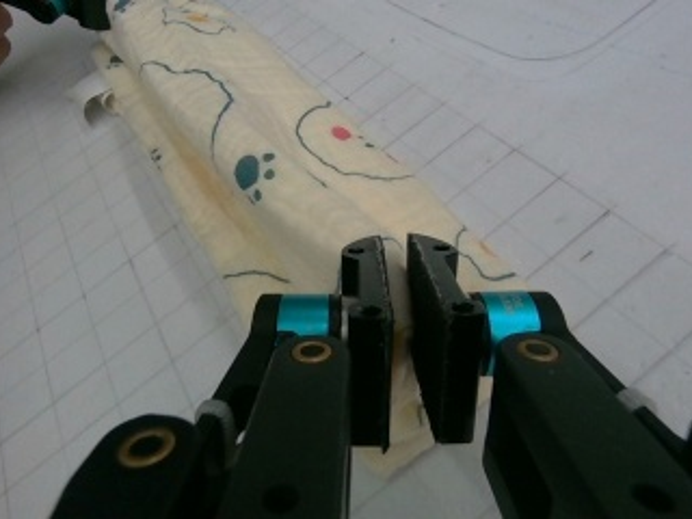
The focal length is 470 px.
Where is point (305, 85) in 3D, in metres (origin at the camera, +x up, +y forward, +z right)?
(0.078, 0.211, -0.018)

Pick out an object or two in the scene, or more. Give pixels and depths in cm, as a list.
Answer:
- cloth (256, 139): 17.6 cm

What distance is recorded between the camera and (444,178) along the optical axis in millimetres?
170

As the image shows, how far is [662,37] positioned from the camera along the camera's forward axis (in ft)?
0.56

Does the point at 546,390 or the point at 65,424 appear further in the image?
the point at 65,424

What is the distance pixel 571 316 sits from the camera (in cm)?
13.1

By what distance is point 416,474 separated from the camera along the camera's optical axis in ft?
0.40

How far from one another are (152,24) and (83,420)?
0.638 ft

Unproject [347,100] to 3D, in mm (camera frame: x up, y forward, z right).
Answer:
(71, 209, 1)

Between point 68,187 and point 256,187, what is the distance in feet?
0.46

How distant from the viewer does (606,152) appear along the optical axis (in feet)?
0.51

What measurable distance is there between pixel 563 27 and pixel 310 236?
0.467 feet

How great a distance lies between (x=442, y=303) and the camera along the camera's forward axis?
8.0cm

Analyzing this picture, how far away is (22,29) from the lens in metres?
0.39

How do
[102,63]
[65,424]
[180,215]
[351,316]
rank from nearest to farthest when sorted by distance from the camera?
[351,316], [65,424], [180,215], [102,63]

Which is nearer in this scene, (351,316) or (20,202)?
(351,316)

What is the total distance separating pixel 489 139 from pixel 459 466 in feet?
0.37

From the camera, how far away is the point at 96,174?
24.3cm
